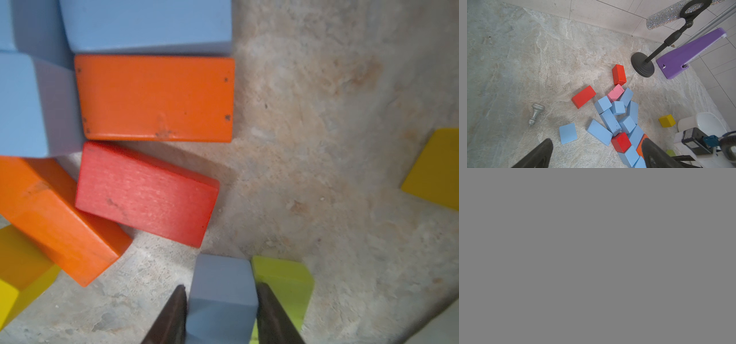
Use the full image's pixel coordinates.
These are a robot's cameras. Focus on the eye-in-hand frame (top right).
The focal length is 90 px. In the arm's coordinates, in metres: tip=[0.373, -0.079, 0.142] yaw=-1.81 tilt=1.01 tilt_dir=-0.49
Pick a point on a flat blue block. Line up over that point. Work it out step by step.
Flat blue block: at (568, 133)
Going straight down, the gripper lands at: (575, 142)
Error right in the picture ~ -0.021 m
Error up in the picture ~ 0.013 m
Picture right, in the arm's axes = (cos(yaw), sin(yaw)) = (cos(-1.81), sin(-1.81)) = (-0.237, -0.972)
Picture up, in the arm's axes = (-sin(yaw), cos(yaw)) = (0.972, -0.237)
Move = error right * picture right + error up * picture up = -0.021 * (-0.237, -0.972) + 0.013 * (0.972, -0.237) = (0.018, 0.017) m
Target = tip + move = (0.373, -0.079) + (0.018, 0.017) = (0.391, -0.062) m
Length of the move = sqrt(0.018**2 + 0.017**2) = 0.025 m
Lined up to begin with (within 0.02 m)? 0.025 >= 0.02, so no
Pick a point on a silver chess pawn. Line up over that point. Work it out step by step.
Silver chess pawn: at (535, 114)
Going straight down, the gripper lands at: (575, 142)
Error right in the picture ~ -0.086 m
Error up in the picture ~ 0.043 m
Picture right, in the arm's axes = (cos(yaw), sin(yaw)) = (cos(-1.81), sin(-1.81)) = (-0.237, -0.972)
Picture up, in the arm's axes = (-sin(yaw), cos(yaw)) = (0.972, -0.237)
Move = error right * picture right + error up * picture up = -0.086 * (-0.237, -0.972) + 0.043 * (0.972, -0.237) = (0.062, 0.073) m
Target = tip + move = (0.373, -0.079) + (0.062, 0.073) = (0.435, -0.006) m
Length of the move = sqrt(0.062**2 + 0.073**2) = 0.096 m
Lined up to begin with (within 0.02 m)? 0.096 >= 0.02, so no
